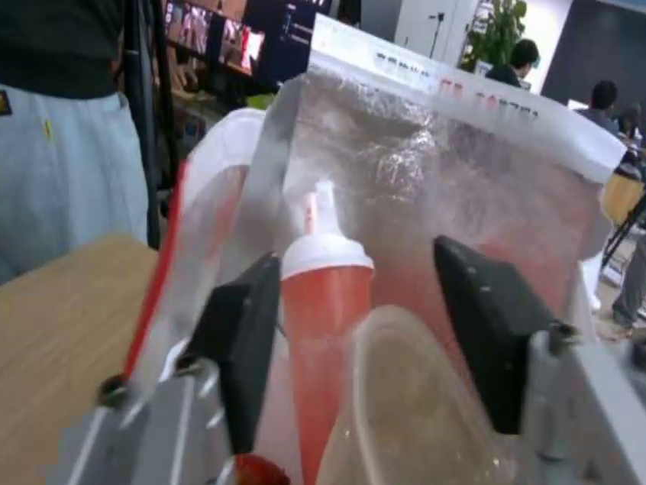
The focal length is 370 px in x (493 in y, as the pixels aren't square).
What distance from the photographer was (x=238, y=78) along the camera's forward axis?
1.272 m

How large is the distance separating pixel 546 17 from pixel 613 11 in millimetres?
755

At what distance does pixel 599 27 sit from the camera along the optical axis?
4.660m

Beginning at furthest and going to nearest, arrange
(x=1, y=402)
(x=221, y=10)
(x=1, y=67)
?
(x=221, y=10), (x=1, y=67), (x=1, y=402)

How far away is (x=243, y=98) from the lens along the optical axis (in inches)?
51.37

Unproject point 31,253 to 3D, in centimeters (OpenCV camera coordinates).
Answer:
(-52.9, 1.5, 67.2)

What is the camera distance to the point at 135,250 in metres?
0.535

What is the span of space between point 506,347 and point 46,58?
2.385 ft

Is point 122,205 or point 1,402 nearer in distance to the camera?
point 1,402

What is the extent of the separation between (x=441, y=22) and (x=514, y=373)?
210.62 inches

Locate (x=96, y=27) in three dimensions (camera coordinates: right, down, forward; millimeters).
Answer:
(-386, -275, 630)

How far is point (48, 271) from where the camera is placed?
1.515ft

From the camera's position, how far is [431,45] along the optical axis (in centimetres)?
484.9

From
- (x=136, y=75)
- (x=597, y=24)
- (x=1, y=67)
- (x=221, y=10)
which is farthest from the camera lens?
(x=597, y=24)

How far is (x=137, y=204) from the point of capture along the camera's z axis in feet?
2.594

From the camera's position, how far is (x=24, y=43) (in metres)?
0.552

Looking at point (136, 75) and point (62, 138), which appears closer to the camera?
point (62, 138)

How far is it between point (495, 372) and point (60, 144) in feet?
2.424

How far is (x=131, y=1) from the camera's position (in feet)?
2.448

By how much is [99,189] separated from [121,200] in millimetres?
50

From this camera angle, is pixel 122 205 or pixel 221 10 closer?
pixel 122 205

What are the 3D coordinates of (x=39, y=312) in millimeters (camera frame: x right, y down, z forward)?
(-319, 59, 416)

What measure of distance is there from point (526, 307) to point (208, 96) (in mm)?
1405
